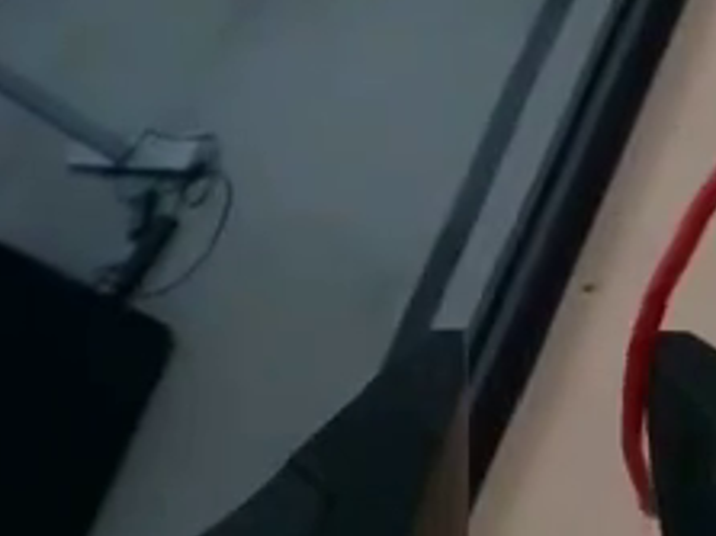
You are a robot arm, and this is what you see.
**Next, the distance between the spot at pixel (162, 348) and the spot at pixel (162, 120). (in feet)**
It comes to 2.6 feet.

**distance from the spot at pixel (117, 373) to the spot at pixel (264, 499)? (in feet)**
They're about 6.7 feet apart.

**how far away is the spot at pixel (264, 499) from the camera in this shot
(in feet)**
The spot at pixel (264, 499) sits about 0.2 feet away.

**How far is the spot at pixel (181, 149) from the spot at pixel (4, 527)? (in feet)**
Roughly 3.1 feet in a straight line.

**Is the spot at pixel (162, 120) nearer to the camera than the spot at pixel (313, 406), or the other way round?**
The spot at pixel (313, 406), by the look of it.

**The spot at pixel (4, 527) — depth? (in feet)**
6.3 feet.

